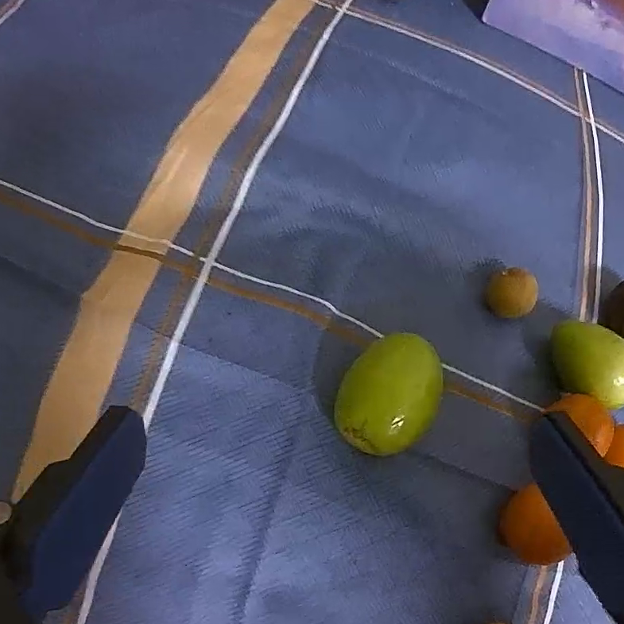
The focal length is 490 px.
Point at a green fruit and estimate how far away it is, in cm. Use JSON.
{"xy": [389, 393], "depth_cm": 17.3}
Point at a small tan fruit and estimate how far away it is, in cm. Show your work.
Location: (513, 289)
Endpoints: (511, 267), (511, 318)
Apparent span = 318 − 267 = 51 px
Real span ≈ 2.4 cm
Distance from the camera = focal length × real span / apparent span = 490 × 2.4 / 51 = 23.1 cm
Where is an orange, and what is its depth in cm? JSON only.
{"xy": [530, 530], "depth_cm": 16.5}
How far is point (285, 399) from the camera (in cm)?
19.5
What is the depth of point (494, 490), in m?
0.193
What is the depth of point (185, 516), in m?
0.167
